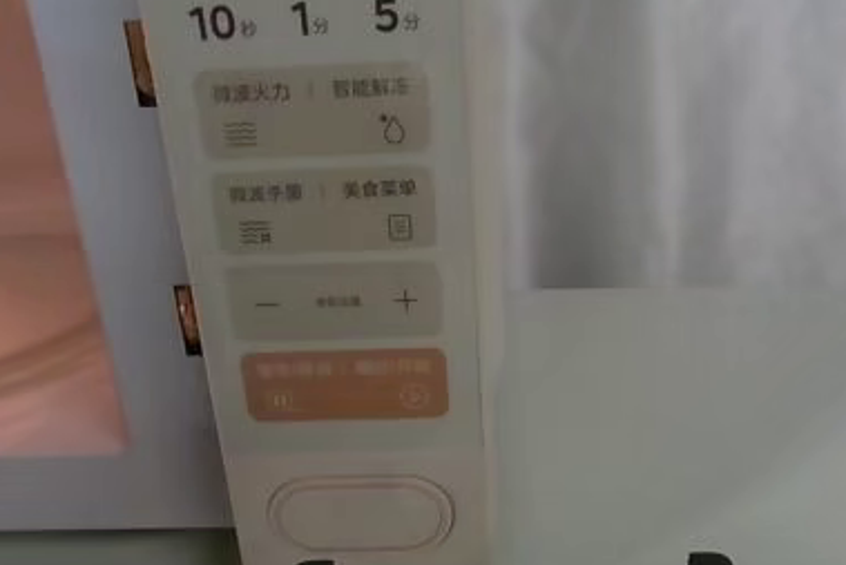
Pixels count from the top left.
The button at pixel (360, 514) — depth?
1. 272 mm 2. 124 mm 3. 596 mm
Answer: 1.
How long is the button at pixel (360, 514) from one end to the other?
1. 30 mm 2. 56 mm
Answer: 2.
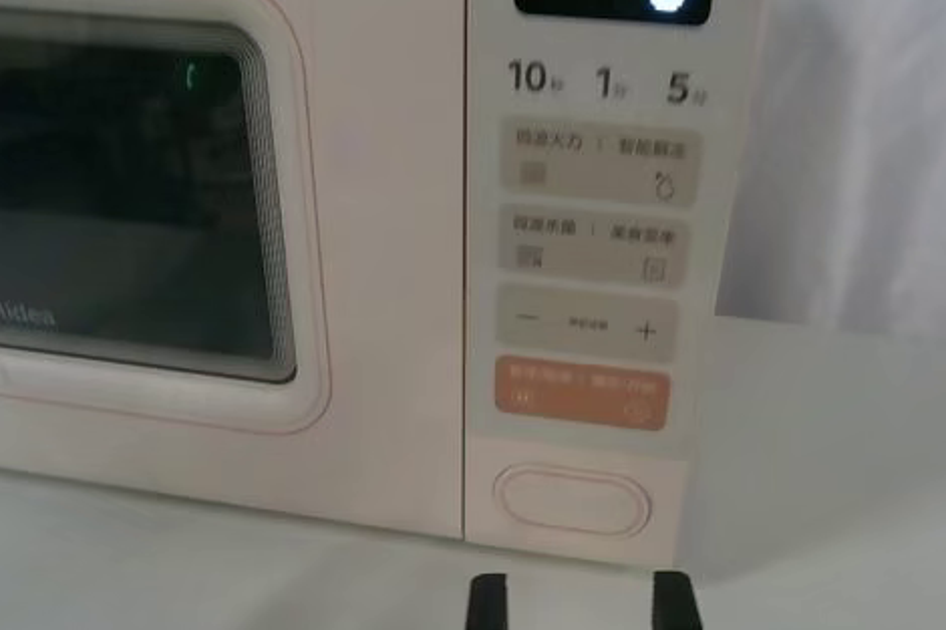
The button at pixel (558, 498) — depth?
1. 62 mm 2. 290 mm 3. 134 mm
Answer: 2.
